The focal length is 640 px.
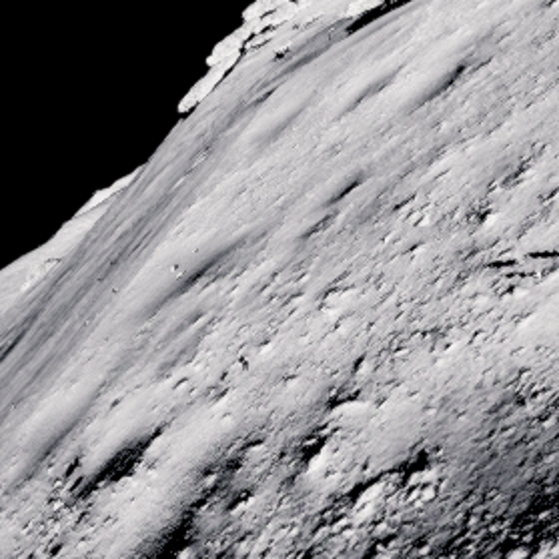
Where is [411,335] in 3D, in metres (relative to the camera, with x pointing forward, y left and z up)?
(2.66, -0.53, -0.25)

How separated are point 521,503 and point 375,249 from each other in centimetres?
193

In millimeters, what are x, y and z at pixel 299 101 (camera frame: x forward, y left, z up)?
(7379, -181, 1816)

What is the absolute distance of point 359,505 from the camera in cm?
208

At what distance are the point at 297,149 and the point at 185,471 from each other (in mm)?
3887

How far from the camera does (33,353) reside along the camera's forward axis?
36.9 ft

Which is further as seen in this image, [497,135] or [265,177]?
[265,177]

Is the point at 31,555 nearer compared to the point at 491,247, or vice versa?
the point at 491,247

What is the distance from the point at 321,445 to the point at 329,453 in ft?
0.24

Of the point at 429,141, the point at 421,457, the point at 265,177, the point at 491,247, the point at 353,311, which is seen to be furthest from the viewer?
the point at 265,177

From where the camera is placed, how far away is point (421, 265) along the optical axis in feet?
9.96

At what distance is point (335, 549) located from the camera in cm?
199

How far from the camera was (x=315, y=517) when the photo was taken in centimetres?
216

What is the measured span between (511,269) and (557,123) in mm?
1004

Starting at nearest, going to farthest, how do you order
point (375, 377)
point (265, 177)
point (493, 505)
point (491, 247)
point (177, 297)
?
point (493, 505), point (375, 377), point (491, 247), point (177, 297), point (265, 177)

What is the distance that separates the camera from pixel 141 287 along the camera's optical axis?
5.92 meters

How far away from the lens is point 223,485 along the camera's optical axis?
8.74 feet

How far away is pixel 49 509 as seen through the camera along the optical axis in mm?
3597

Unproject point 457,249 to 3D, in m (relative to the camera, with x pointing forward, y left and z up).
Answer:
(2.95, -0.77, 0.10)

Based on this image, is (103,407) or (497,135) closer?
(497,135)

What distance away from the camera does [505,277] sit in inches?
101

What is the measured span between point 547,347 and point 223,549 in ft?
4.48

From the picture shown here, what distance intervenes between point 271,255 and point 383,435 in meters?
2.22
